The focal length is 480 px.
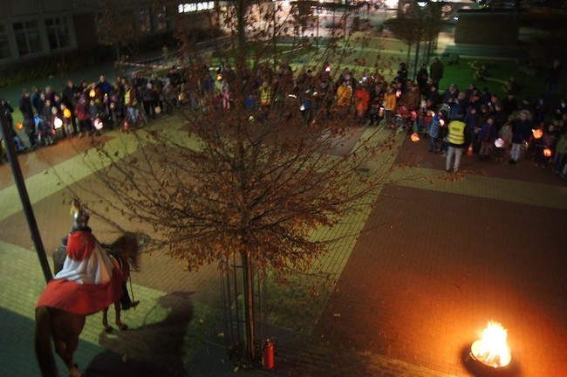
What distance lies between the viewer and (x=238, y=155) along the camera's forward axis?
19.6ft

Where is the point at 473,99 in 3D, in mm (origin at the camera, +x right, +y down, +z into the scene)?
(6224, -2933, 15695)

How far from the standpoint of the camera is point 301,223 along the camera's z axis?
20.2 ft

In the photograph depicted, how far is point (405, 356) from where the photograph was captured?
7570 millimetres

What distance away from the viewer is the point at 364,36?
677cm

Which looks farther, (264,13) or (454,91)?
(454,91)

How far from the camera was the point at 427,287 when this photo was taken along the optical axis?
30.3 ft

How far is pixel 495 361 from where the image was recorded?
285 inches

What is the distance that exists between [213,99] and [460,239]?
24.0 ft

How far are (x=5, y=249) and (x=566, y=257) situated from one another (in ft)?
40.1

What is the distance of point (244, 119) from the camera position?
225 inches

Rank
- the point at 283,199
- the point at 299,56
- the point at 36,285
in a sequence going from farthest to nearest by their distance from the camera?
the point at 36,285 > the point at 299,56 > the point at 283,199

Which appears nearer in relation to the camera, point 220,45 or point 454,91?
point 220,45

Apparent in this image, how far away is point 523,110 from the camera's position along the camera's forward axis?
1523 centimetres

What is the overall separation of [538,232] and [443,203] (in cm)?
234

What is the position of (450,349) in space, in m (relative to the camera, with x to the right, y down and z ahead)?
(2.69, 2.59, 7.71)

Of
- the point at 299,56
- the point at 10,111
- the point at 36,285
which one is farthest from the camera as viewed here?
the point at 10,111

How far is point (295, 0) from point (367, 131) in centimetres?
1177

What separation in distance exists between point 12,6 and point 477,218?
2592cm

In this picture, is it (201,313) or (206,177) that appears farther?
(201,313)

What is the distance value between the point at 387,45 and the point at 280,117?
31.8 meters

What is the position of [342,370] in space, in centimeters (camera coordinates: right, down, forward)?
(89, 276, 727)

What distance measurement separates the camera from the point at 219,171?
5.88 metres
